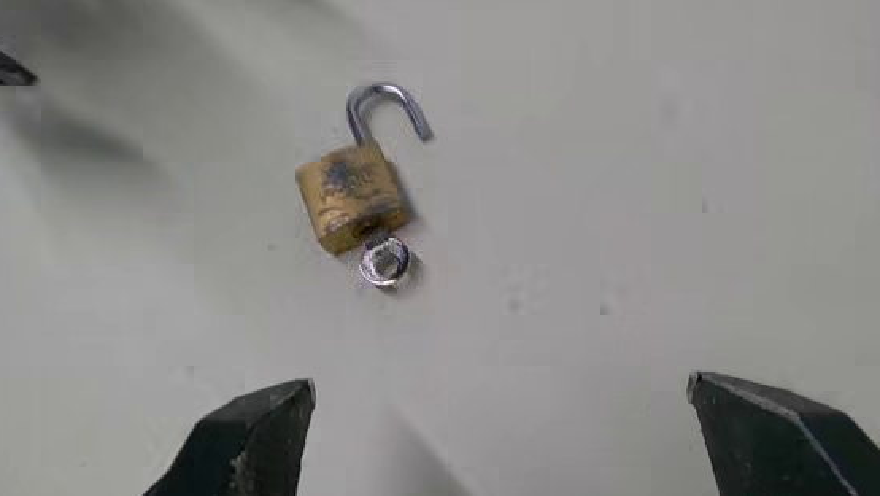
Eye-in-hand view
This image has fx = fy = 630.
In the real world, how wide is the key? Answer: The key has a width of 1.2 cm.
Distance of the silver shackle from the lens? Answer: Along the camera's viewing axis, the silver shackle is 17.9 cm out.
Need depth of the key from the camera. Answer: Relative to the camera, the key sits at a depth of 16.0 cm.
